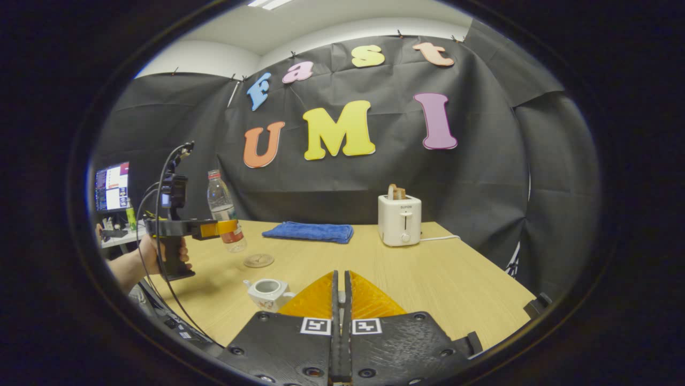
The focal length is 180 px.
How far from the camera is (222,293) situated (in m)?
0.240

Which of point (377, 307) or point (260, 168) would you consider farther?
point (260, 168)

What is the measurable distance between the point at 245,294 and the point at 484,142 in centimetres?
99.2

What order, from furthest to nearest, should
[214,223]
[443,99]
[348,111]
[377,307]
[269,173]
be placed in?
[269,173], [348,111], [443,99], [214,223], [377,307]

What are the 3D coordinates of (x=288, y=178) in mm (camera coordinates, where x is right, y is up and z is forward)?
(-300, 114, 865)

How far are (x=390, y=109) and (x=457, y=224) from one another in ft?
2.178

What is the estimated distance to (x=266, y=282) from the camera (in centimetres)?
23.4

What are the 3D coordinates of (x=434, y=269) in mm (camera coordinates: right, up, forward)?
(217, -197, 339)

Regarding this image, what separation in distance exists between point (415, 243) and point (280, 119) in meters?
1.015

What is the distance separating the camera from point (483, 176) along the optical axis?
21.59 inches

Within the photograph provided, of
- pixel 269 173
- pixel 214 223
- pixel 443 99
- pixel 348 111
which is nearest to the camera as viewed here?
pixel 214 223

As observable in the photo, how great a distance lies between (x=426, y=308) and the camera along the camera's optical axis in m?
0.210

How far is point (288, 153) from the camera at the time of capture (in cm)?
86.5

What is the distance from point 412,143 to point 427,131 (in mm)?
96

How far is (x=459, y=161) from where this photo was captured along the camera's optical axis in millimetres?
587

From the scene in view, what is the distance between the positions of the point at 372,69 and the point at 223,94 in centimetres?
125.5

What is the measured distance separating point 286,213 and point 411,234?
651 mm

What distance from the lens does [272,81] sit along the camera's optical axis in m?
0.898

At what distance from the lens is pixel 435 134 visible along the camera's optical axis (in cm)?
59.8

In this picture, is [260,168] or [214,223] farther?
[260,168]

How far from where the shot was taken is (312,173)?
0.831m

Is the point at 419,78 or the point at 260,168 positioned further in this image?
the point at 260,168

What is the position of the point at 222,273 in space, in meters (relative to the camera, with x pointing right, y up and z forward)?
(-0.327, -0.228, 0.326)
